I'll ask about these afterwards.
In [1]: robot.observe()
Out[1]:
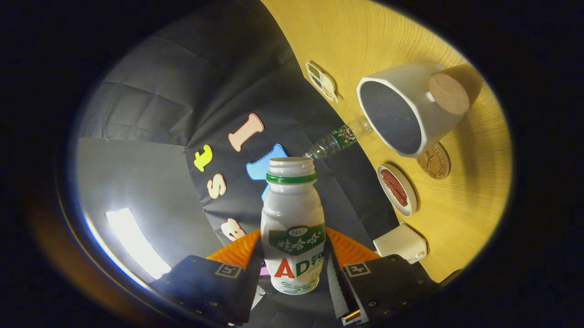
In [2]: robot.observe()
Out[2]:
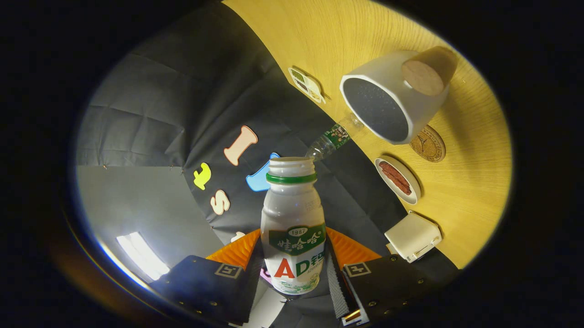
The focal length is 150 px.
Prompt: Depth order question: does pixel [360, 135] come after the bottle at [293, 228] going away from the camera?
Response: Yes

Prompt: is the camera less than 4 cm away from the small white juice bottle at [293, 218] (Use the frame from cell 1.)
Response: No

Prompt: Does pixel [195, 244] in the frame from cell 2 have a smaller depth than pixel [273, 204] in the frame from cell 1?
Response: No

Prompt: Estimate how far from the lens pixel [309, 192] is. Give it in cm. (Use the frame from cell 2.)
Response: Roughly 10.4 cm

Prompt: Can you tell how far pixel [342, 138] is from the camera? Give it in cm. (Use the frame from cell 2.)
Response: Roughly 35.5 cm

